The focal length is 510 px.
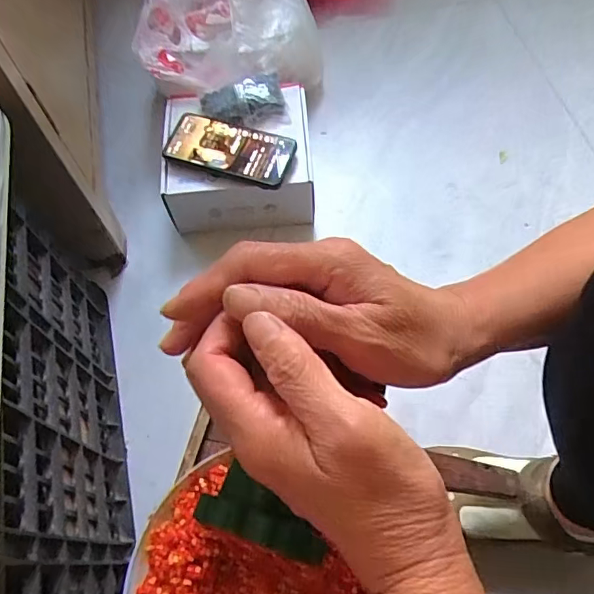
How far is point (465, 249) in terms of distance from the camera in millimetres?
710

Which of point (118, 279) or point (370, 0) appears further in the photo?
point (370, 0)

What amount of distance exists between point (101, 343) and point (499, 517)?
491mm

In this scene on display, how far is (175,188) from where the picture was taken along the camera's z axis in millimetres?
682

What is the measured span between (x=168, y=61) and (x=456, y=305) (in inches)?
25.85

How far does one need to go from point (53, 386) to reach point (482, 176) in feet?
2.179

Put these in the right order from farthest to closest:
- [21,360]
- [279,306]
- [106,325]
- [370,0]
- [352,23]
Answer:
[370,0] > [352,23] > [106,325] > [21,360] > [279,306]

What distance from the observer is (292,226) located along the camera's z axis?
758mm

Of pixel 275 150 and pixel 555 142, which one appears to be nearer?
pixel 275 150

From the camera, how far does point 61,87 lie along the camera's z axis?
3.251ft

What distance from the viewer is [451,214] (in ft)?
2.419

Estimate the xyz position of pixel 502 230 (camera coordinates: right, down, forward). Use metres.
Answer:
(0.289, -0.093, 0.723)

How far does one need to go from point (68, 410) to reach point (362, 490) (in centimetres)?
40.5

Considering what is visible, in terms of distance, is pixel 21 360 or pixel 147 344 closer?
pixel 21 360

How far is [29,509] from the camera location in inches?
14.95

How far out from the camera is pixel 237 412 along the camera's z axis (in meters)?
0.211

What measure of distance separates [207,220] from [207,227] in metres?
0.017

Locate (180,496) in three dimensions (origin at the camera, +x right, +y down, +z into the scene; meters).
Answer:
(-0.084, 0.144, 0.370)

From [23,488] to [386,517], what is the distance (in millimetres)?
308

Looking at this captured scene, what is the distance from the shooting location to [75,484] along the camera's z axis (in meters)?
0.478

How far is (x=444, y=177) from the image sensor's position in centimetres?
78.6

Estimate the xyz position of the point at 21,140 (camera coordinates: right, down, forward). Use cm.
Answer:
(-26.6, -15.0, 49.6)

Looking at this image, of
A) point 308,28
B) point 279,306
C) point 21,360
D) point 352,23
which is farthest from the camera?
point 352,23
